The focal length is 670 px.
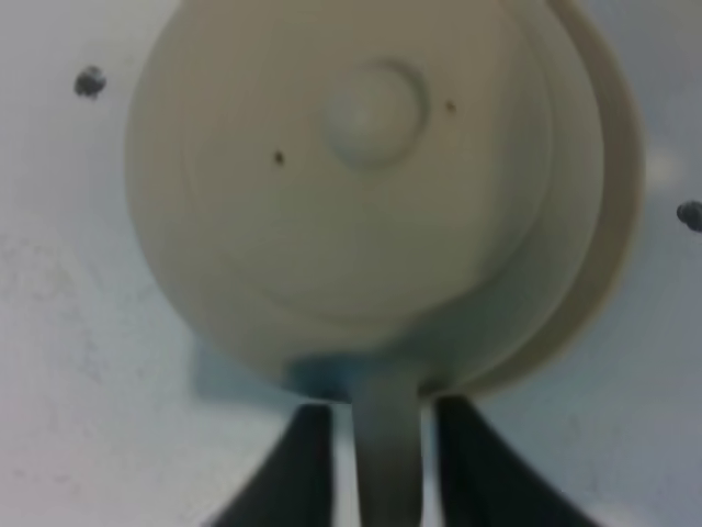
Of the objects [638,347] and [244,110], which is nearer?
[244,110]

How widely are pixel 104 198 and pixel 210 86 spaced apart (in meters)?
0.06

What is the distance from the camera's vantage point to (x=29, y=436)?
173 mm

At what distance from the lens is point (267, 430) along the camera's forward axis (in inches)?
4.11

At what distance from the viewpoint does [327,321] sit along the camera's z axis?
0.12 m

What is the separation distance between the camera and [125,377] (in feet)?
0.56

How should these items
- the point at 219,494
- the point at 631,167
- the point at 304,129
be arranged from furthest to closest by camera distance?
the point at 631,167 → the point at 304,129 → the point at 219,494

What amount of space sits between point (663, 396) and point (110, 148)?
0.498 ft

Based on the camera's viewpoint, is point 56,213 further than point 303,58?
Yes

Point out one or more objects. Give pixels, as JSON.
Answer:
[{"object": "tan coaster disc", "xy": [608, 208]}]

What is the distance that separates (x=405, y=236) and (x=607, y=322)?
7.0cm

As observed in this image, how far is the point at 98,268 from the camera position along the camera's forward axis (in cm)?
17.2

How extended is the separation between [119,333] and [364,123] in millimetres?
91

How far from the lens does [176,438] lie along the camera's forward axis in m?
0.17

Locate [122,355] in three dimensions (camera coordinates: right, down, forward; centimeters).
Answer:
(-5.9, 2.3, 17.2)

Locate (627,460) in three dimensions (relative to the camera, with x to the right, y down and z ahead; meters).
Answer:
(0.067, 0.048, 0.166)

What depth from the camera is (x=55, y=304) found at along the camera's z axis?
173mm

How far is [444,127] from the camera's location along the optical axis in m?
0.12
